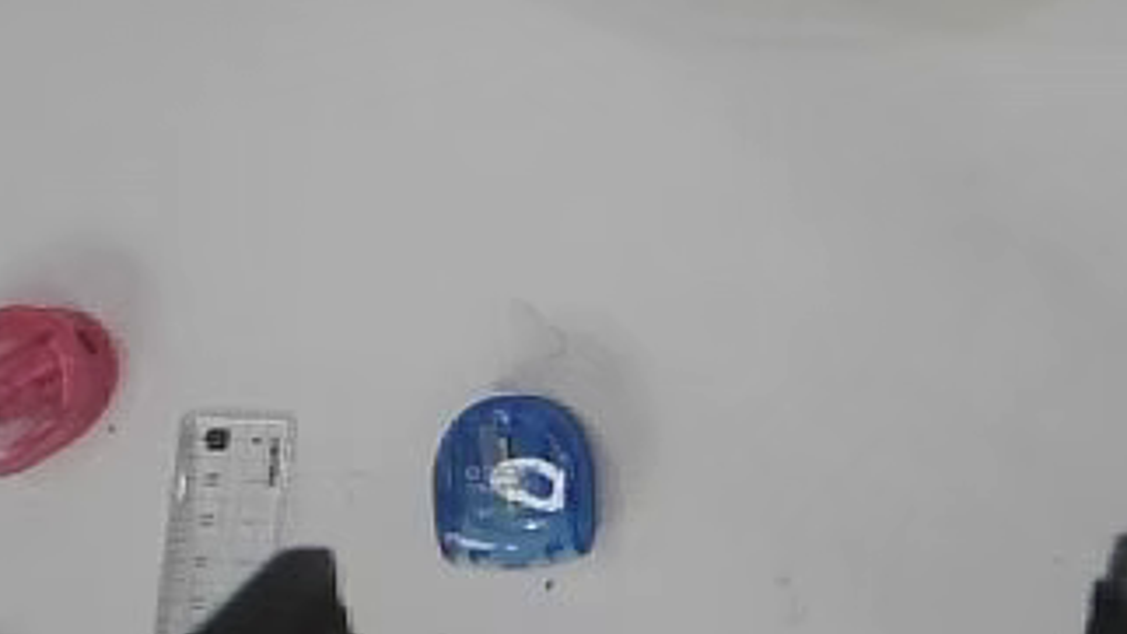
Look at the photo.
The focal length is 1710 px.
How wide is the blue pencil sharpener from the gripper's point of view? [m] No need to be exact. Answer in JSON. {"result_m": 0.04}
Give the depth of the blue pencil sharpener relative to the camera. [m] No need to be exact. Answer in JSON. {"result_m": 0.40}
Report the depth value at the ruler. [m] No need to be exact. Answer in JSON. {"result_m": 0.43}
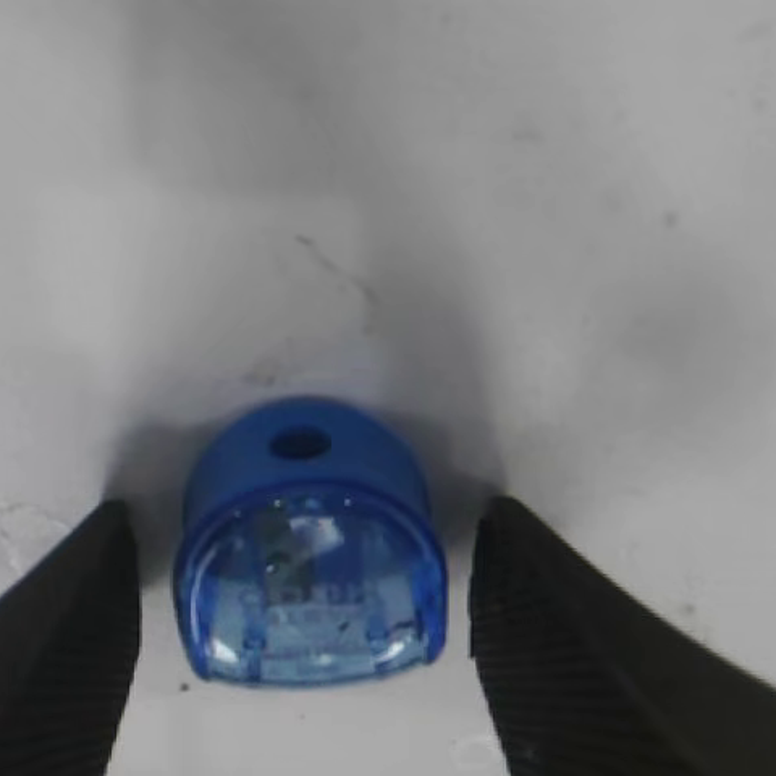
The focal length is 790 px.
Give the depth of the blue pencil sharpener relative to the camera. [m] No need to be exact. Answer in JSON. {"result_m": 0.10}
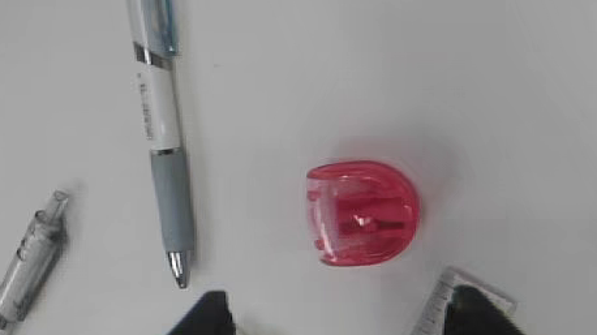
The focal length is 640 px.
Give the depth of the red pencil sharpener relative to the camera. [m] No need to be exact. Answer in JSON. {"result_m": 0.23}
